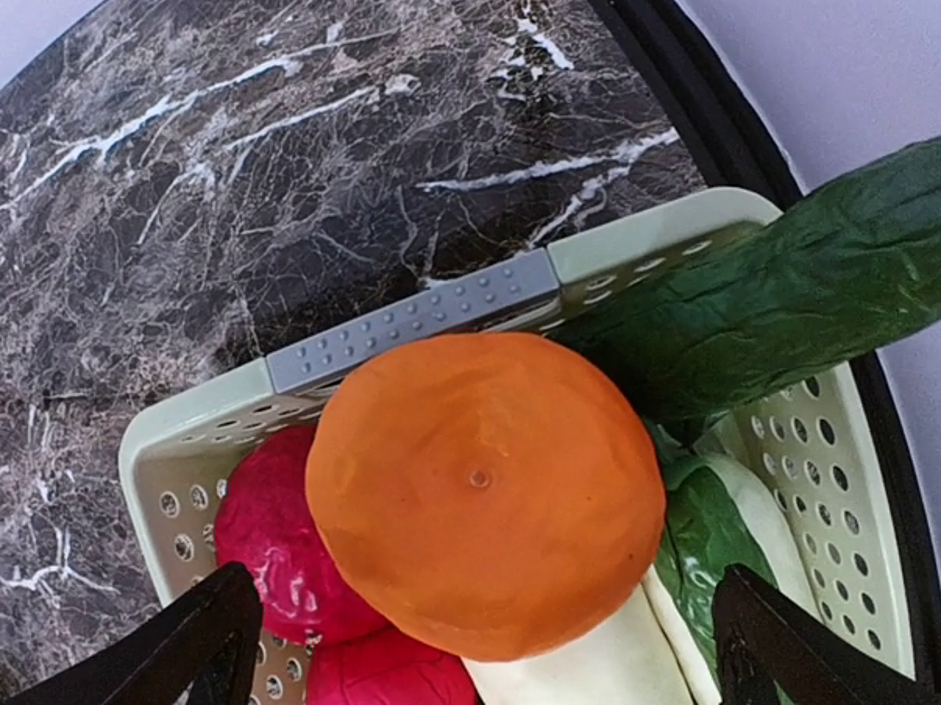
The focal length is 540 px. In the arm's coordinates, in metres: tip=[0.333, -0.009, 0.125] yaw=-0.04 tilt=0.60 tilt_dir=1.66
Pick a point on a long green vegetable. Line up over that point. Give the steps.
Long green vegetable: at (885, 248)
Spot straight below the gripper: (488, 596)
Gap right in the image ≈ 0.068 m
Gap up in the image ≈ 0.060 m
Image right, in the arm's axes = (cos(yaw), sin(yaw)) = (cos(-0.04), sin(-0.04)) = (0.999, -0.040)
Image up, in the arm's axes = (-sin(yaw), cos(yaw)) = (0.040, 0.999)
Move = gap right × image right + gap up × image up = 0.068 × (0.999, -0.040) + 0.060 × (0.040, 0.999) = (0.070, 0.057) m
Target = tip + move = (0.333, -0.009) + (0.070, 0.057) = (0.403, 0.048) m
Length of the move = √(0.070² + 0.057²) = 0.090 m
Lined up to begin with (within 0.02 m)? 0.090 ≥ 0.02, so no
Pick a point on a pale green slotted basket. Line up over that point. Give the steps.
Pale green slotted basket: at (802, 439)
Spot straight below the gripper: (488, 596)
Gap right in the image ≈ 0.095 m
Gap up in the image ≈ 0.025 m
Image right, in the arm's axes = (cos(yaw), sin(yaw)) = (cos(-0.04), sin(-0.04)) = (0.999, -0.040)
Image up, in the arm's axes = (-sin(yaw), cos(yaw)) = (0.040, 0.999)
Move = gap right × image right + gap up × image up = 0.095 × (0.999, -0.040) + 0.025 × (0.040, 0.999) = (0.096, 0.021) m
Target = tip + move = (0.333, -0.009) + (0.096, 0.021) = (0.429, 0.012) m
Length of the move = √(0.096² + 0.021²) = 0.098 m
Lined up to begin with (within 0.02 m)? 0.098 ≥ 0.02, so no
